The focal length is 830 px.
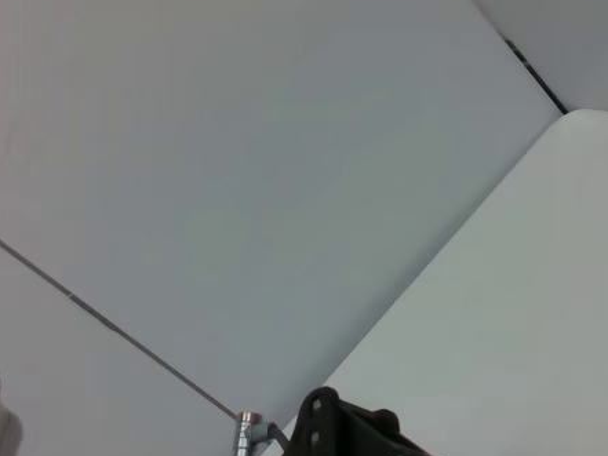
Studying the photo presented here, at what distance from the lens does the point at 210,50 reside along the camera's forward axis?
2.099ft

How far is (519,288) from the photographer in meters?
0.63

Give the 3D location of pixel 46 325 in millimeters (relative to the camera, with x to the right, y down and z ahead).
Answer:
(-194, 74, 648)

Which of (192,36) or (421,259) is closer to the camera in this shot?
(192,36)

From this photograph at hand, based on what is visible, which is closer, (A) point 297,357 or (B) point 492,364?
(B) point 492,364

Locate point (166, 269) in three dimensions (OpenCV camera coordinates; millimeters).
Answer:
(-109, 33, 671)

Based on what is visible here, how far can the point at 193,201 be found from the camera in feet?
2.18

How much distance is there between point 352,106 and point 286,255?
0.449ft

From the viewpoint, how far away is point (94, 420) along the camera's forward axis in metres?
0.68

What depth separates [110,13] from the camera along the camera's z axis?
60.7 cm

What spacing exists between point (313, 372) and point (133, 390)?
0.16 metres

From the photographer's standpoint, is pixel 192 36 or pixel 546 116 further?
pixel 546 116

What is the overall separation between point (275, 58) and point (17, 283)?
25.7cm

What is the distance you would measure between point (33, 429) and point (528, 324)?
386 mm

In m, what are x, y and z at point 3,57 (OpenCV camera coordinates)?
(-0.203, -0.116, 0.589)

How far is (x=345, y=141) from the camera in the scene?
70.0cm

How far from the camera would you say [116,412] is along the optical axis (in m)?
0.69

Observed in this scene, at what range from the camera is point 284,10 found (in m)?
0.65

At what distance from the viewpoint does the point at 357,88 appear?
0.69 meters

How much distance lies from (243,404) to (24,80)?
1.048 ft
